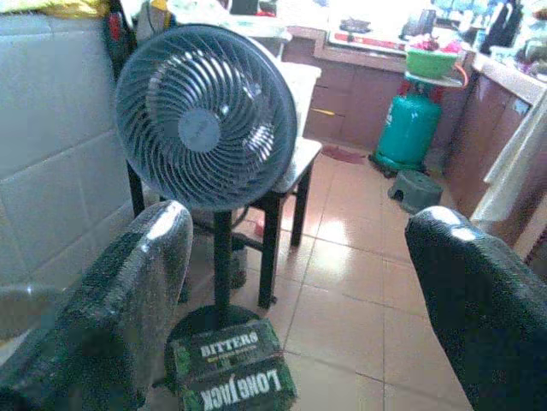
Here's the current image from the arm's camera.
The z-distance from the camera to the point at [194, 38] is 17 in.
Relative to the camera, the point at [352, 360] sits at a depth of 36 in.
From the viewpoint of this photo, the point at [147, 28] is 31 in away.
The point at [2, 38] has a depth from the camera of 22 in.
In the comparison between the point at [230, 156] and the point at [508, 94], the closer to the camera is the point at [230, 156].
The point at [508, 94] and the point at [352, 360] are 49 in apart.
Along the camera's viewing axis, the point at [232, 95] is 17 in out.
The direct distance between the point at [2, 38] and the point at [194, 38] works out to 15 in.
